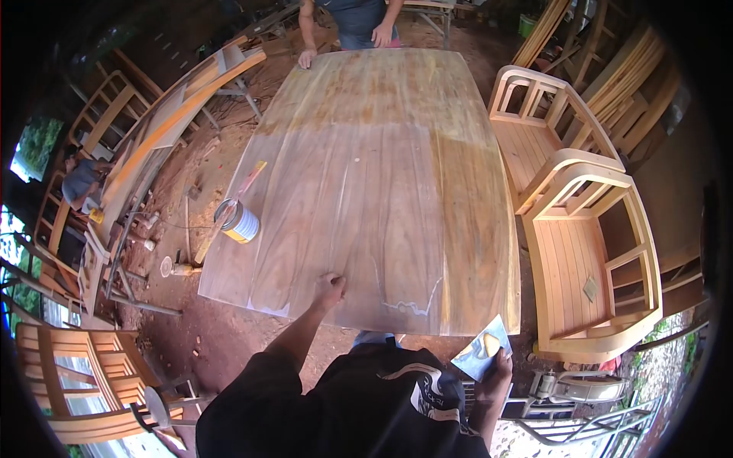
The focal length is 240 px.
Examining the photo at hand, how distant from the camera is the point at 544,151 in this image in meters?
1.116

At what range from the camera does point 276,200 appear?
2.413 feet

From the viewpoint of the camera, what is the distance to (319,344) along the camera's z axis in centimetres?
125.3

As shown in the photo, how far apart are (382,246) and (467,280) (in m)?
0.251

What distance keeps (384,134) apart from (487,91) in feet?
8.611

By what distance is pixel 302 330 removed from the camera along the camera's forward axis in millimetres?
436

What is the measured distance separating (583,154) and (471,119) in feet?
1.775

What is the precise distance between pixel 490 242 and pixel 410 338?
32.82 inches

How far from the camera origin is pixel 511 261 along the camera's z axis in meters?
0.572

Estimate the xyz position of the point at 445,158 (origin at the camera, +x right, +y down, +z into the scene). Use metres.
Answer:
(0.286, -0.268, 0.718)

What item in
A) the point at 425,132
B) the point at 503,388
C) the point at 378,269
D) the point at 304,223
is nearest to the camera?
the point at 503,388

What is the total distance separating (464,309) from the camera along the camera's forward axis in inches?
21.61

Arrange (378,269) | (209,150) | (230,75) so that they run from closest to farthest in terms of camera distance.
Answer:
(378,269)
(230,75)
(209,150)

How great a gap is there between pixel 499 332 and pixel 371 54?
142.7 cm

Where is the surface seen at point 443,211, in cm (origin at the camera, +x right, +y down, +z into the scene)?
(24.3, -7.8, 65.2)

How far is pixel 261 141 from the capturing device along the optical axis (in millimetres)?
866

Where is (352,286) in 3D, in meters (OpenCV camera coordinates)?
(-0.019, 0.126, 0.608)

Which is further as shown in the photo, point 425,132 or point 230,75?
point 230,75

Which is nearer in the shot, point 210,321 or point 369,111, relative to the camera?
point 369,111

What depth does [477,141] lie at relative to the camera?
733 mm

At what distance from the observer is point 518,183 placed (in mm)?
1089

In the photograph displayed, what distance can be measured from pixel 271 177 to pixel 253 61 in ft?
3.472

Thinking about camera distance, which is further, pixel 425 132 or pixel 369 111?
pixel 369 111
